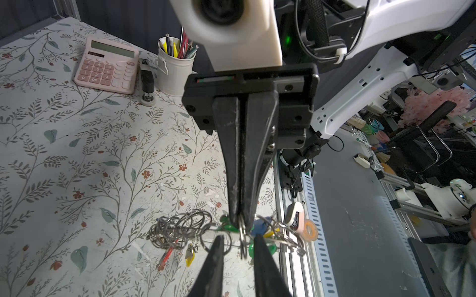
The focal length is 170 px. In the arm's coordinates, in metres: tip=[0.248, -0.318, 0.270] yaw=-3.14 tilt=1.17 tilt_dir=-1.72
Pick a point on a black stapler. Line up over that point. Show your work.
Black stapler: at (147, 82)
Going straight down, the gripper lands at: (184, 277)
Gap right in the image ≈ -0.164 m
Gap up in the image ≈ 0.357 m
Image right, in the arm's axes = (cos(yaw), sin(yaw)) = (cos(-3.14), sin(-3.14)) = (-1.000, -0.002)
Image up, in the arm's axes = (-sin(yaw), cos(yaw)) = (0.002, -1.000)
Move = gap right * image right + gap up * image up = -0.164 * (-1.000, -0.002) + 0.357 * (0.002, -1.000) = (0.165, -0.357) m
Goal = tip + move = (0.248, -0.318) + (0.165, -0.357) = (0.413, -0.675) m
Length of the move = sqrt(0.165^2 + (-0.357)^2) = 0.393 m
Lined up before moving (within 0.02 m)? 0.393 >= 0.02, so no
